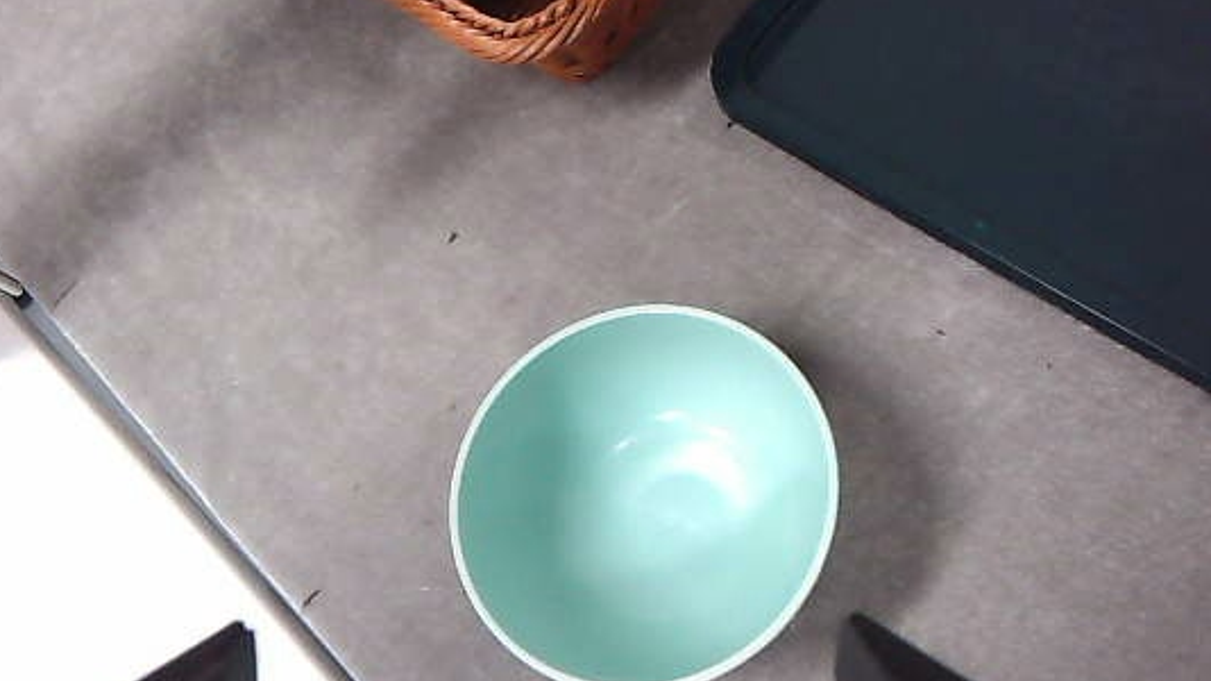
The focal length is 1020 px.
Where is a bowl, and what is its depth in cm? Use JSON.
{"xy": [645, 498], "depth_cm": 35.7}
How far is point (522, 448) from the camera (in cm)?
34.6
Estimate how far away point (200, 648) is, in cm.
11.3
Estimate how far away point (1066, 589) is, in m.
0.304
